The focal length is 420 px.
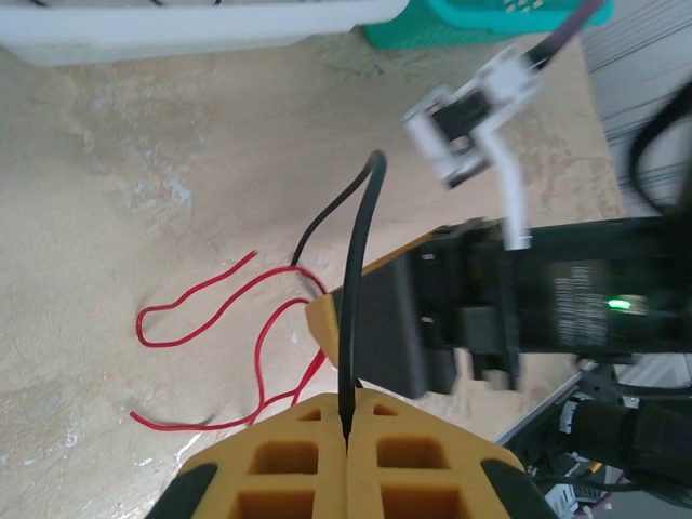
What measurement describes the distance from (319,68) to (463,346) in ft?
0.92

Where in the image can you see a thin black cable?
(355, 270)

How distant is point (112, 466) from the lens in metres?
0.25

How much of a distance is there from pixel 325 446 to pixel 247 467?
13 mm

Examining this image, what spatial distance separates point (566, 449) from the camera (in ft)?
1.49

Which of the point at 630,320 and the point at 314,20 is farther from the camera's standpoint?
the point at 314,20

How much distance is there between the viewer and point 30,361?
23.8 centimetres

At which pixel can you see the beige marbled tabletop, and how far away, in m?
(131, 162), 0.274 m

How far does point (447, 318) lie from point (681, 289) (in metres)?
0.08

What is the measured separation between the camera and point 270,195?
32.2 centimetres

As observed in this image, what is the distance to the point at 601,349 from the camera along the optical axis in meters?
0.16

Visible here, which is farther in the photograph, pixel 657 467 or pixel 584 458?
pixel 584 458

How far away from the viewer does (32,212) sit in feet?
0.80

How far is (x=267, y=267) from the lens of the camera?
1.032 feet

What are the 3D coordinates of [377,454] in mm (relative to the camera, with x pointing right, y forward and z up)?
(6, 70, -33)

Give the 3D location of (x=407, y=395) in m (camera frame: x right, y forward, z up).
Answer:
(0.026, 0.170, -0.056)

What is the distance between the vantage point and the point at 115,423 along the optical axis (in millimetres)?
256

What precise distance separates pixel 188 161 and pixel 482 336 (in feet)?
0.76

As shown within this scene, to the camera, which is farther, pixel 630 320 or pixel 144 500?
pixel 144 500
